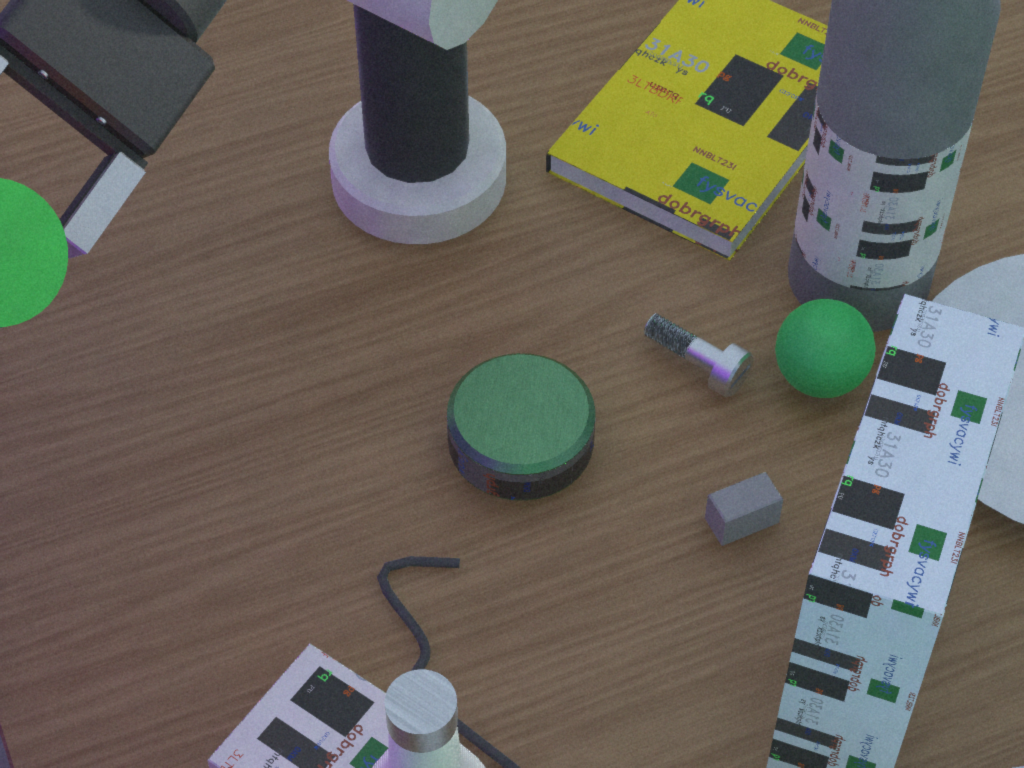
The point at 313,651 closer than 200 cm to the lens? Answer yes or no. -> Yes
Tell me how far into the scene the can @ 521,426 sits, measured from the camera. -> Roughly 120.0 cm.
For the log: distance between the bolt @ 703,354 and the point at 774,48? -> 26.3 cm
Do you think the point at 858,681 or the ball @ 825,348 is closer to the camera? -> The nearer one is the point at 858,681.
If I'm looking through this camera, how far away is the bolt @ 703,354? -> Roughly 124.6 cm from the viewpoint.
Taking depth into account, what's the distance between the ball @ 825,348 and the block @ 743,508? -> About 10.8 cm apart.
